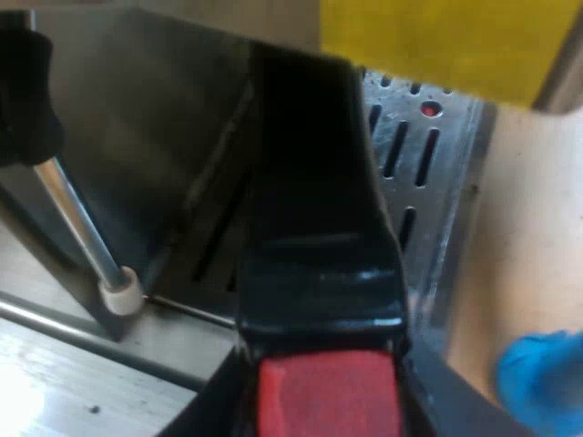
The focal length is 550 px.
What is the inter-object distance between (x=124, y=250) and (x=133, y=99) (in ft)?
0.19

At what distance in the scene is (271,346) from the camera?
8.4 centimetres

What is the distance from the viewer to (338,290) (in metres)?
0.09

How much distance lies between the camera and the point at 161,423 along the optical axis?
0.698ft

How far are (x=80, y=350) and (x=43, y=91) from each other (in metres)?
0.13

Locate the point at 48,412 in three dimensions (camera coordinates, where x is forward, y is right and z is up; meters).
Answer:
(0.213, -0.096, -0.069)

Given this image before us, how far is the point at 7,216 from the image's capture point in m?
0.16

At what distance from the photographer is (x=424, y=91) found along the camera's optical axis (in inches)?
11.55

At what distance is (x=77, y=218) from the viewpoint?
0.16 meters

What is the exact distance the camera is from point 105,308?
20.9 cm

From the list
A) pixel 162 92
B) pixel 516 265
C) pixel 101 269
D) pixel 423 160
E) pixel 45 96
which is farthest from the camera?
pixel 516 265

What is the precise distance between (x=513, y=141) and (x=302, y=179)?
0.29 meters

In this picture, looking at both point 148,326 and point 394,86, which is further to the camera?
point 394,86

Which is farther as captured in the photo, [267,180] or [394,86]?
[394,86]

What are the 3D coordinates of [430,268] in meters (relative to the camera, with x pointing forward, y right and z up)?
(0.244, 0.058, -0.016)

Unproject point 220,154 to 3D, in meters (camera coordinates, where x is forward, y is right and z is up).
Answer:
(0.269, -0.038, 0.038)

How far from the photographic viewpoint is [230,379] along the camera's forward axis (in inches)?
3.29

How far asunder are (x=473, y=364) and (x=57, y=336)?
0.637ft

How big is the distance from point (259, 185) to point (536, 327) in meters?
0.24

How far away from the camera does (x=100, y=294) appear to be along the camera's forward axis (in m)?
0.20

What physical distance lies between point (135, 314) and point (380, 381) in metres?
0.17

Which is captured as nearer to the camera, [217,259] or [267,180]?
[267,180]

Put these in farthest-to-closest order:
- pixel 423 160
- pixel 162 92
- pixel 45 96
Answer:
pixel 423 160 > pixel 162 92 > pixel 45 96
